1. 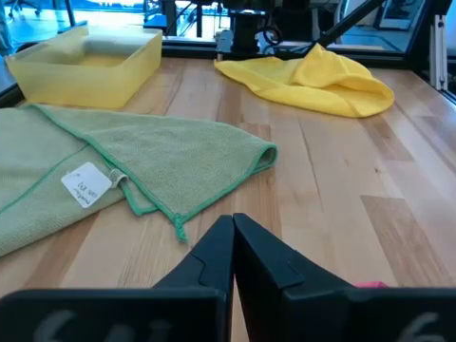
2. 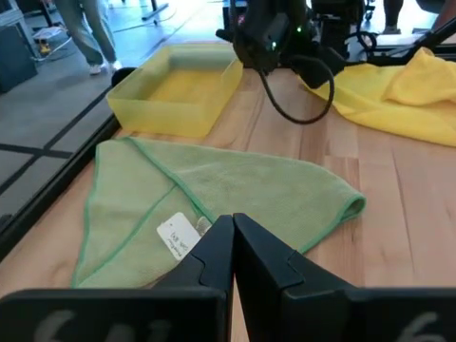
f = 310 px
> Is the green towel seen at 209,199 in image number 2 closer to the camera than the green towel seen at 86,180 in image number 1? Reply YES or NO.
NO.
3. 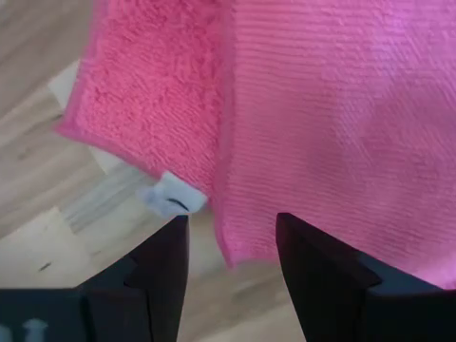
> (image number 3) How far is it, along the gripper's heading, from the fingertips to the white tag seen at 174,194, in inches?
0.8 inches.
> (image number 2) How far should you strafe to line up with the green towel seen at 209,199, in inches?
0.1 inches left.
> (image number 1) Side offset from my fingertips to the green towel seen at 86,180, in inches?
5.0 inches left.
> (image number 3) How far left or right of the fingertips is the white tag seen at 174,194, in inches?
0.9 inches left.
